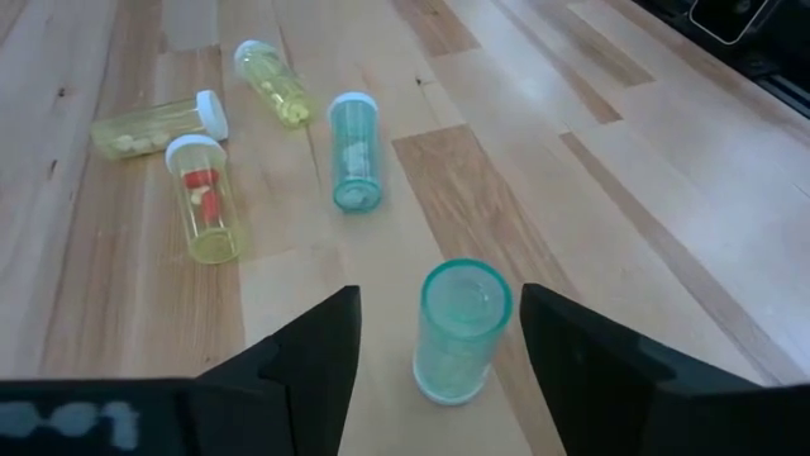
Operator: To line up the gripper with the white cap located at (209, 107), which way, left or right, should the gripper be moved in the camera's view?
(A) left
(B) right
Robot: (A) left
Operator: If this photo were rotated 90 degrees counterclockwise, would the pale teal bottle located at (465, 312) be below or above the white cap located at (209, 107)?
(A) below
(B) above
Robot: (B) above
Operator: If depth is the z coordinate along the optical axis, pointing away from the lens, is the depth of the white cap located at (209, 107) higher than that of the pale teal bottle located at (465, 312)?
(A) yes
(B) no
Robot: (A) yes
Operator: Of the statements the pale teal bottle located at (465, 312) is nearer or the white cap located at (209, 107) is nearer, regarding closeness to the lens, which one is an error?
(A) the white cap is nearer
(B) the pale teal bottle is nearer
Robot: (A) the white cap is nearer
